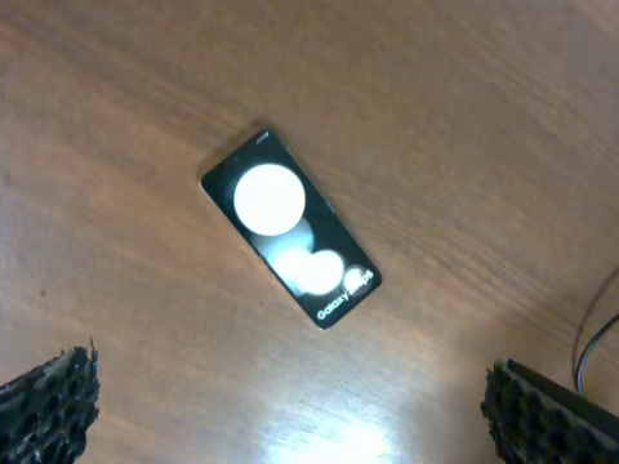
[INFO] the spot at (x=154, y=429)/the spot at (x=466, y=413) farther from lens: the spot at (x=466, y=413)
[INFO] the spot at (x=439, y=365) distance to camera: 15 in
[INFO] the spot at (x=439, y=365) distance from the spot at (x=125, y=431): 11 in
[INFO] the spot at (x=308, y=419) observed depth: 14 in
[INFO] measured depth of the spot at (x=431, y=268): 15 in
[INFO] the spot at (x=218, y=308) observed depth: 13 in
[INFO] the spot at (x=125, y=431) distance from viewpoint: 13 in
